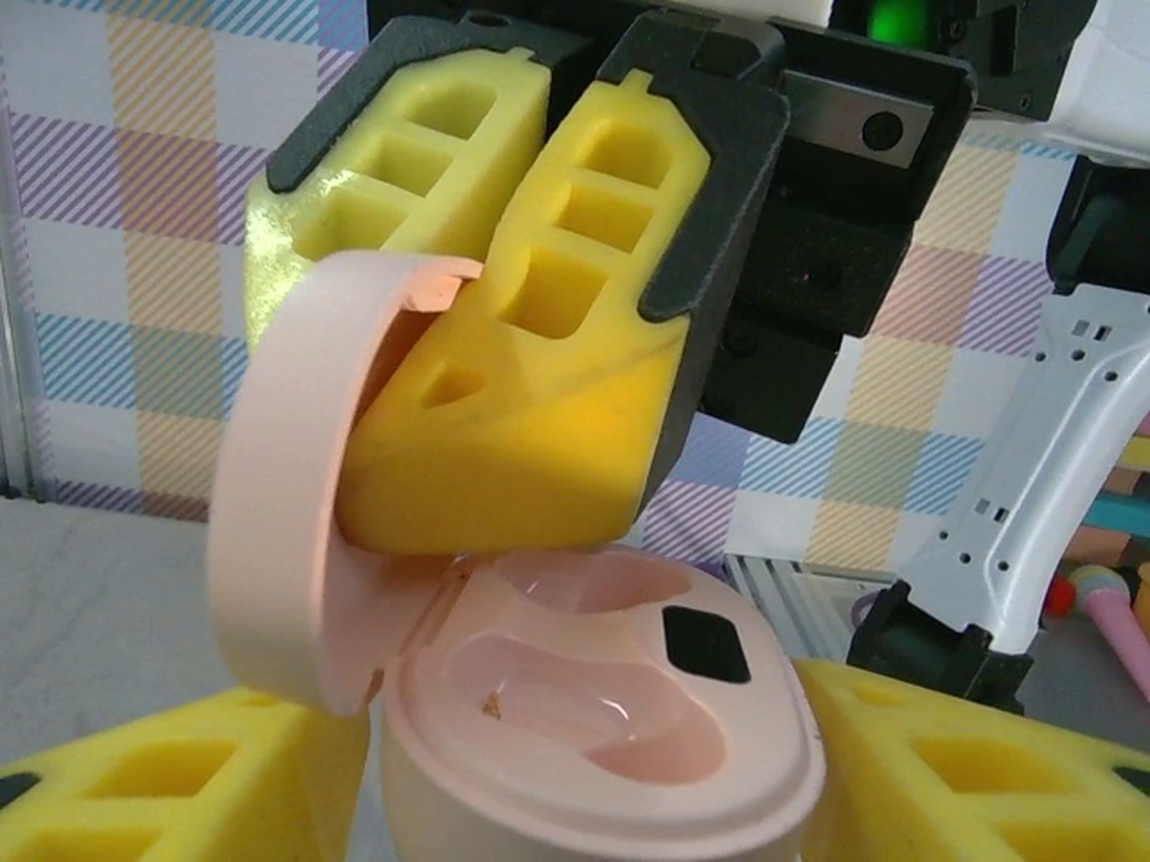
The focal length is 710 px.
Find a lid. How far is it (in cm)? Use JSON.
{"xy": [297, 485], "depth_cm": 4.9}
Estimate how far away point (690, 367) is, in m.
0.083
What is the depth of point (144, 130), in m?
0.615
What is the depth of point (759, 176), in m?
0.082
